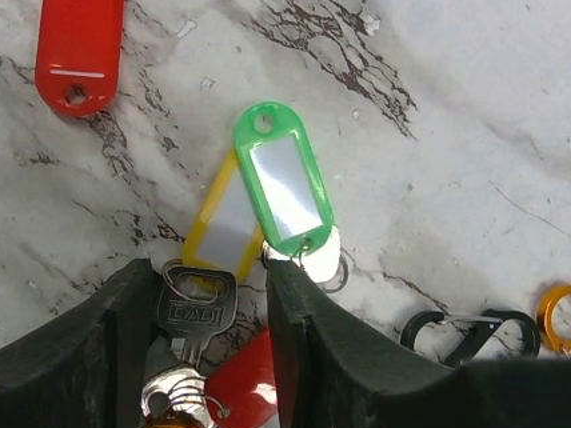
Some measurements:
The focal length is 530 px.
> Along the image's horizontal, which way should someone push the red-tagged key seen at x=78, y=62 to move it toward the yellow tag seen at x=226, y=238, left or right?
right
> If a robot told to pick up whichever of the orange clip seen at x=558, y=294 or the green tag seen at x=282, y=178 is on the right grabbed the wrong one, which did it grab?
the green tag
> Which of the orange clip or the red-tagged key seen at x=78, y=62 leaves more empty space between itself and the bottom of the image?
the red-tagged key
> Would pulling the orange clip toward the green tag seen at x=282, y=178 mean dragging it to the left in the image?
yes
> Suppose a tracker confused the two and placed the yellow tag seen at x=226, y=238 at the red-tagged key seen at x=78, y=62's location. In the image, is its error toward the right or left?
left
